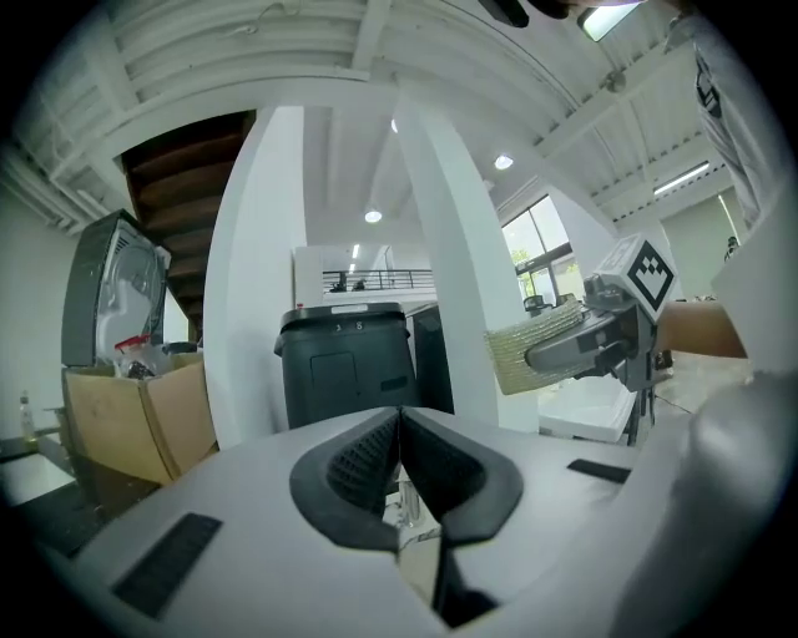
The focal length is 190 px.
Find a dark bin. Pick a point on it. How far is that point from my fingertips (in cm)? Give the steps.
Where the fingertips would meet: pixel (411, 401), depth ≈ 11.0 cm
Dark bin: pixel (347, 361), depth ≈ 69.4 cm
Forward = object depth - fingertip depth = 69.4 - 11.0 = 58.4 cm
Right of the fingertips ≈ -20.5 cm
Down from the fingertips ≈ 12.6 cm
Distance = √(forward² + right² + down²) = √(58.4² + (-20.5)² + 12.6²) = 63.2 cm
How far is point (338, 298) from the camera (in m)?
5.69
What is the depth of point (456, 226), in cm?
60.4
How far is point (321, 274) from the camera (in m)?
1.83
